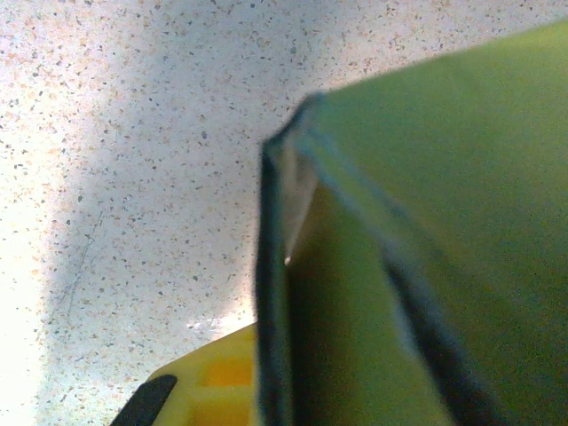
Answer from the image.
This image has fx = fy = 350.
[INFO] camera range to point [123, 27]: 22.0 cm
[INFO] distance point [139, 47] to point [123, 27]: 1.5 cm
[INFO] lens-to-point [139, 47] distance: 22.3 cm
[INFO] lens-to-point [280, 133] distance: 24.7 cm
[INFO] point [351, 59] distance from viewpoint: 24.7 cm
